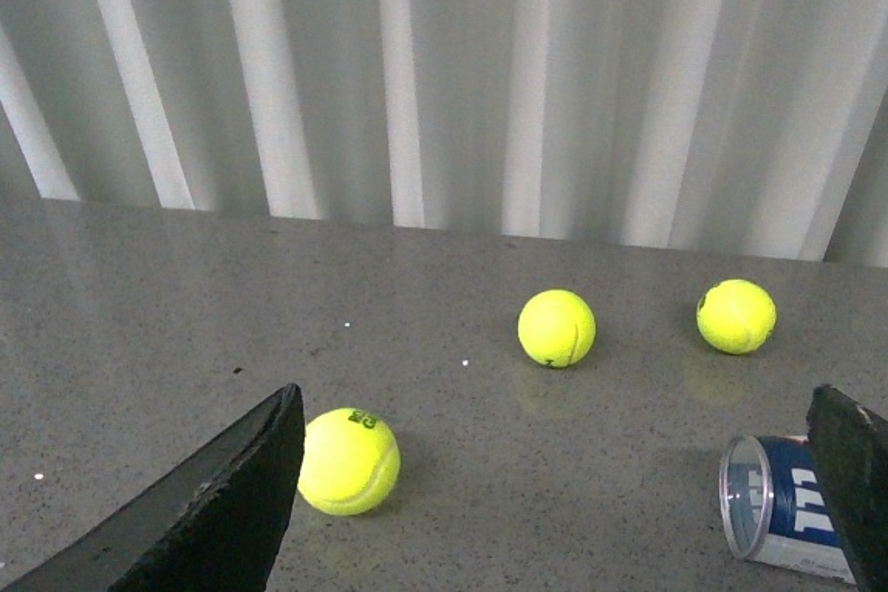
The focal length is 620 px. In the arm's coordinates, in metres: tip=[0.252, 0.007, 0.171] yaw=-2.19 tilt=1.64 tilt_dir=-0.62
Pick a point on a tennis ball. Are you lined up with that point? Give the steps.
Tennis ball: at (348, 473)
Going straight down, the gripper lands: below the image
Error right in the image ≈ -0.091 m
Error up in the image ≈ 0.207 m
Image right, in the arm's axes = (cos(yaw), sin(yaw)) = (cos(-2.19), sin(-2.19)) = (-0.580, -0.814)
Image up, in the arm's axes = (-sin(yaw), cos(yaw)) = (0.814, -0.580)
Move = error right · image right + error up · image up = -0.091 · (-0.580, -0.814) + 0.207 · (0.814, -0.580) = (0.221, -0.046) m
Goal = tip + move = (0.252, 0.007) + (0.221, -0.046) = (0.473, -0.039) m
Distance to move = √(0.221² + (-0.046)²) = 0.226 m
Lined up (within 0.02 m)? 0.226 ≥ 0.02, so no
